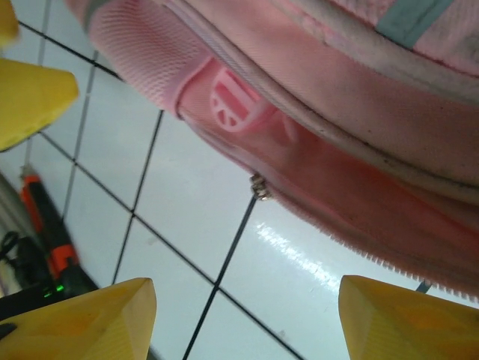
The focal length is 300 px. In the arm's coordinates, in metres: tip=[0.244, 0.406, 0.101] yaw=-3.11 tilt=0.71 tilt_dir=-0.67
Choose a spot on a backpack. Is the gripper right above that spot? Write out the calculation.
Backpack: pixel (343, 100)
Going straight down, the gripper lands at: (329, 240)
Gap right in the picture ≈ 0.025 m
Gap up in the picture ≈ 0.060 m
Picture right, in the arm's axes = (cos(yaw), sin(yaw)) = (cos(-3.11), sin(-3.11)) = (-1.000, -0.032)
Picture up, in the arm's axes = (-sin(yaw), cos(yaw)) = (0.032, -1.000)
Move = gap right * picture right + gap up * picture up = 0.025 * (-1.000, -0.032) + 0.060 * (0.032, -1.000) = (-0.023, -0.061) m
Target = tip + move = (0.244, 0.406) + (-0.023, -0.061) = (0.221, 0.345) m
Length of the move = sqrt((-0.023)^2 + (-0.061)^2) = 0.065 m
Lined up (within 0.02 m)? 0.065 >= 0.02, so no
